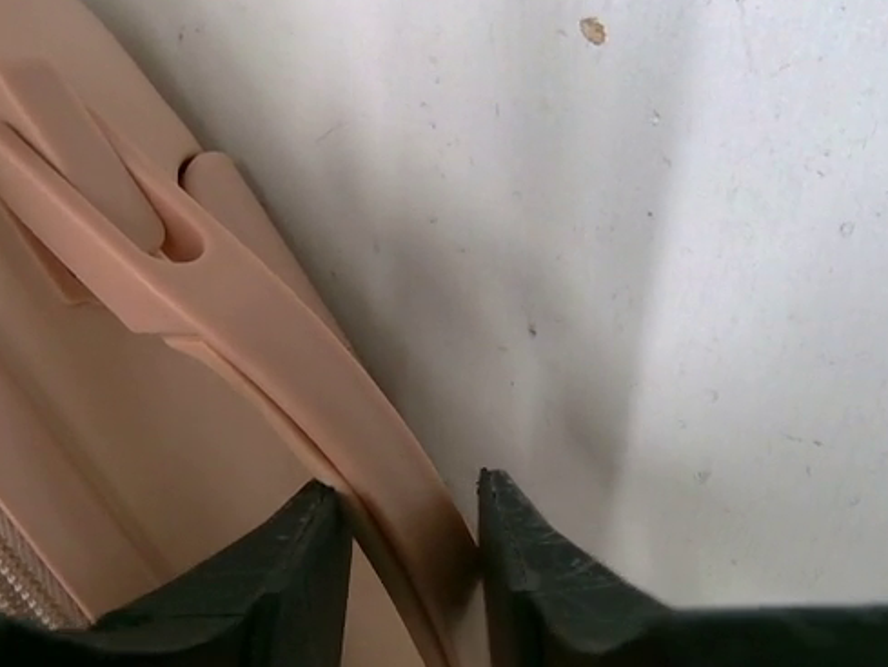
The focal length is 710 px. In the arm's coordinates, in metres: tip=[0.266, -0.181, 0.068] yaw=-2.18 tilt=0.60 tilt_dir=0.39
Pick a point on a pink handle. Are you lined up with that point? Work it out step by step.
Pink handle: pixel (222, 304)
Where the gripper would land if lowered vertically: (524, 368)
Gap right in the picture ≈ -0.032 m
Gap up in the picture ≈ 0.040 m
Picture right, in the arm's axes = (cos(yaw), sin(yaw)) = (cos(-2.18), sin(-2.18)) = (-0.572, -0.820)
Picture up, in the arm's axes = (-sin(yaw), cos(yaw)) = (0.820, -0.572)
Move = gap right × picture right + gap up × picture up = -0.032 × (-0.572, -0.820) + 0.040 × (0.820, -0.572) = (0.051, 0.003) m
New position = tip + move = (0.266, -0.181) + (0.051, 0.003) = (0.317, -0.178) m
Distance to move = √(0.051² + 0.003²) = 0.051 m
Lined up (within 0.02 m)? 0.051 ≥ 0.02, so no
